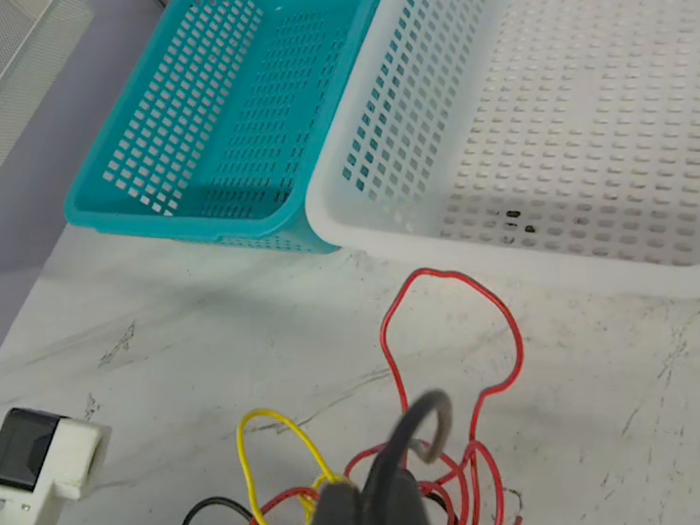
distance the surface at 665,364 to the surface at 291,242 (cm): 27
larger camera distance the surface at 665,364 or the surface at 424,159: surface at 424,159
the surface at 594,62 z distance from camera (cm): 48
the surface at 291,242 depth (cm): 51
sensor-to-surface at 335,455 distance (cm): 47
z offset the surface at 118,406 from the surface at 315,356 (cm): 8
